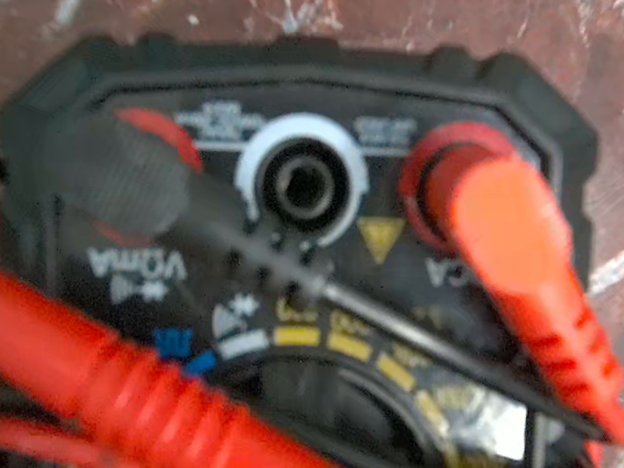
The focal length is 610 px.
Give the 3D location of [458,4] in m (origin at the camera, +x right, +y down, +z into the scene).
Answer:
(0.030, -0.045, 0.130)

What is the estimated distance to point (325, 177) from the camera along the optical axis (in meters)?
0.069

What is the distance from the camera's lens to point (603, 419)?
0.233 feet

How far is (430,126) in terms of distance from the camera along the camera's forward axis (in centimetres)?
7.0

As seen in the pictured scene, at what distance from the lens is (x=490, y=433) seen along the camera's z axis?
0.232 feet

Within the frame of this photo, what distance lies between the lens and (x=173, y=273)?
6.8 centimetres

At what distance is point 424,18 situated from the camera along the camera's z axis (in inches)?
5.09

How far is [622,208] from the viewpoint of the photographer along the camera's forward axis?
140 millimetres

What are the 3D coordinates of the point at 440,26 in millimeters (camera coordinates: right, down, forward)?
(26, -40, 130)

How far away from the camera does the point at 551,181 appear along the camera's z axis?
0.235 ft

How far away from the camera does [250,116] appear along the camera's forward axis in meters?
0.069

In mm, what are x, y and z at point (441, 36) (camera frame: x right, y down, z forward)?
(27, -39, 130)
